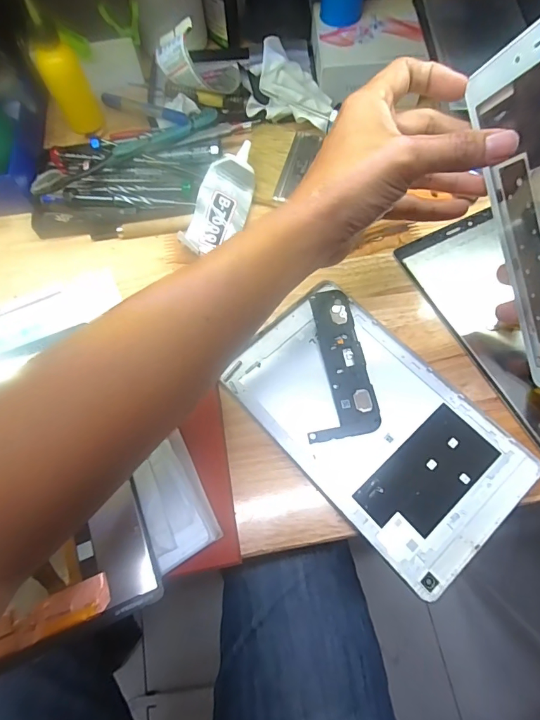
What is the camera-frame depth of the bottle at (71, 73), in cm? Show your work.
Opposite edges: (36, 23), (95, 135)
True size across the line of sight ≈ 11.6 cm
Size in pixels = √((95 - 36)² + (135 - 23)²) = 127 px
Focal length ≈ 410 px
Distance from the camera = focal length · true size / size in pixels = 410 · 11.6 / 127 = 37.4 cm
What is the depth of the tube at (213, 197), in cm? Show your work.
Opposite edges: (249, 140), (197, 255)
True size across the line of sight ≈ 11.0 cm
Size in pixels = √((249 - 197)² + (255 - 140)²) = 126 px
Distance from the camera = focal length · true size / size in pixels = 410 · 11.0 / 126 = 35.8 cm
